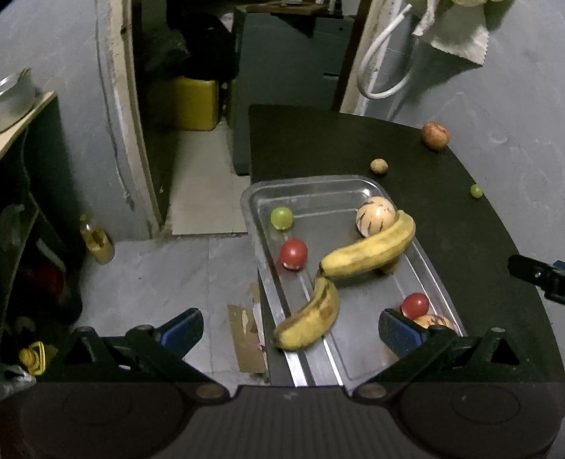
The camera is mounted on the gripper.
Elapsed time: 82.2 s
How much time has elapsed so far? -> 82.2 seconds have elapsed.
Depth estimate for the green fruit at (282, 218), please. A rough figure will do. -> 32 cm.
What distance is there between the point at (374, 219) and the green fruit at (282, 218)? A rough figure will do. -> 11 cm.
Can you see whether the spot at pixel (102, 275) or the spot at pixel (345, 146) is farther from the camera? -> The spot at pixel (102, 275).
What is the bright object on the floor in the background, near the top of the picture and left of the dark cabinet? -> It looks like a yellow box or bin.
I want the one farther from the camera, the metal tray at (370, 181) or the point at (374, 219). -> The metal tray.
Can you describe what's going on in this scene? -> A black gripper is held over a dark table where a grey tray holds an assortment of fruit-like items in yellow, red, green and brown. A few more round items sit on the table outside the tray. Around it is a room with grey walls, a grey floor and a doorway in the background.
